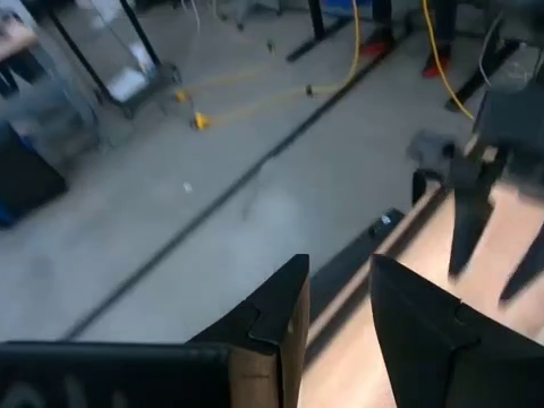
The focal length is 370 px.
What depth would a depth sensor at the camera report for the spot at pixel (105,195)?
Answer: 2.49 m
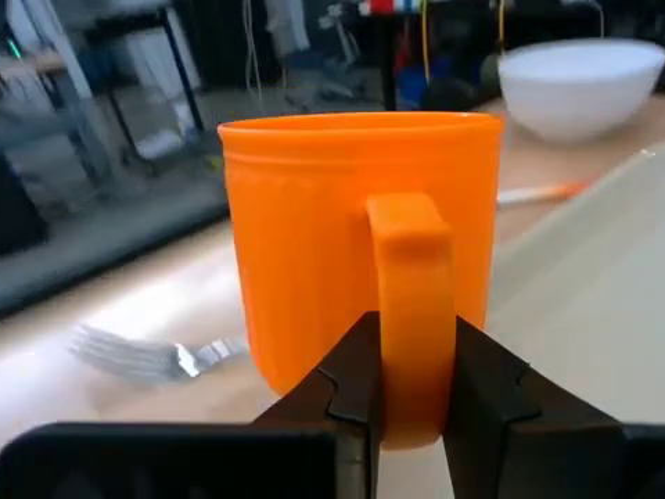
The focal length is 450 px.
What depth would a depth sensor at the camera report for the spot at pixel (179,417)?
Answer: 0.24 m
